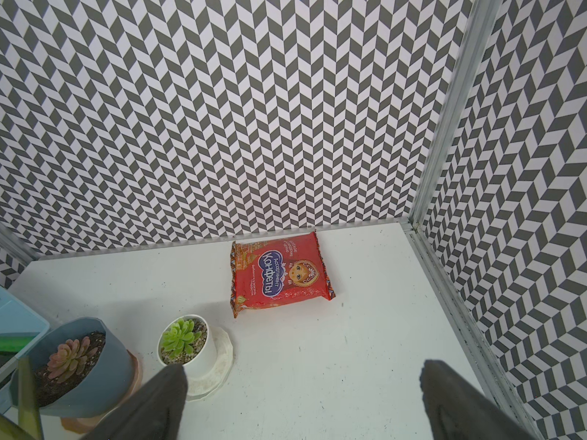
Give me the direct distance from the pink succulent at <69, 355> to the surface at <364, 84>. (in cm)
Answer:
Close to 70.5 cm.
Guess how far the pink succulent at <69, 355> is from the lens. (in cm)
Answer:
I'd say 39.0 cm.
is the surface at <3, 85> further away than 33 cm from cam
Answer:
Yes
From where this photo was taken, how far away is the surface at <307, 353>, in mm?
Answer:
The surface at <307, 353> sits about 494 mm away.
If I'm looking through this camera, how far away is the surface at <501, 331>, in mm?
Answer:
481 mm from the camera.
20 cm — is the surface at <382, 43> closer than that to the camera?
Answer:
No
